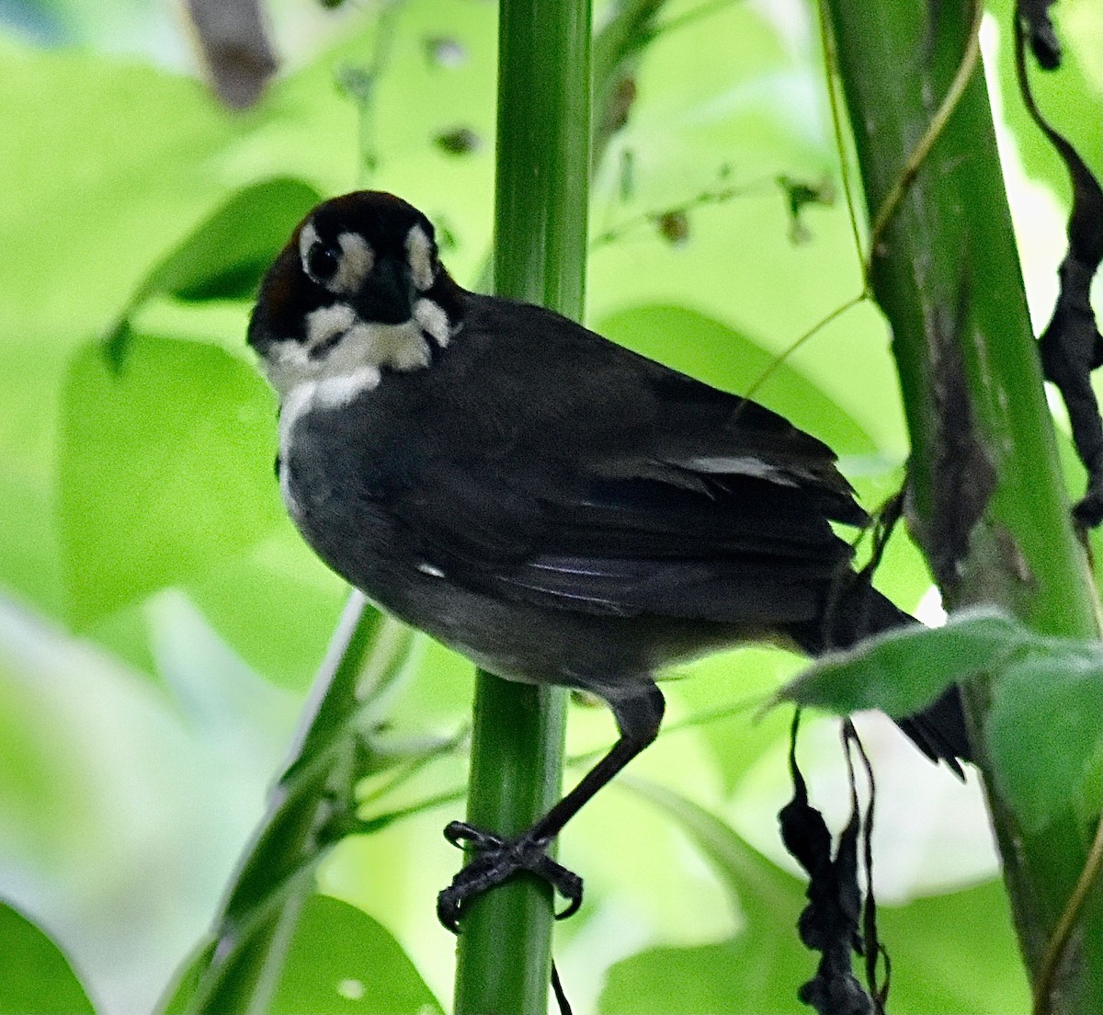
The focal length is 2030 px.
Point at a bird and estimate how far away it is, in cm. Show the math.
Pixel: (545, 495)
Endpoints: (264, 290), (959, 770)
Size in the image = sqrt((959 - 264)^2 + (770 - 290)^2) = 845 px
Real size: about 14.2 cm
Depth = focal length * real size / size in the image = 2030 * 14.2 / 845 = 34.1 cm
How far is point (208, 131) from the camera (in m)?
0.464
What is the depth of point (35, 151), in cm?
46.0
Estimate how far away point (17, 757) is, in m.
0.448
